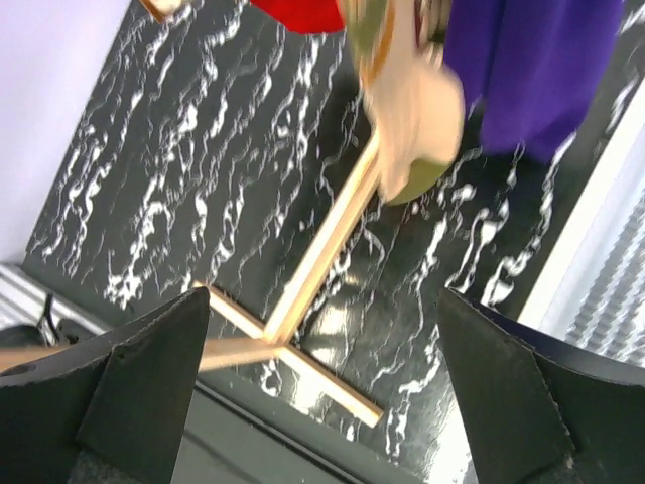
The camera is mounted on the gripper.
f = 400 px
1. is the stand at pixel [318, 262] more distant from the lens than the spot at pixel [154, 225]
No
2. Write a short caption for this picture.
A gripper's view of a wooden stand and colourful hanging fabric above a dark marbled surface.
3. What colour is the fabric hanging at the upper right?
Deep purple
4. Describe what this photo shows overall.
A wooden stand with crossed feet rests on a dark surface with a pale marbled pattern, and pieces of fabric hang near the top of the view. Two dark gripper fingers reach in from the bottom. A white edge and a perforated or meshed grey area are on the right.
5. How far is the stand at pixel [318, 262] from the point at pixel [534, 71]?
I'd say 26.6 centimetres.
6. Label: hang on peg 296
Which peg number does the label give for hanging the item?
The label says peg 296.
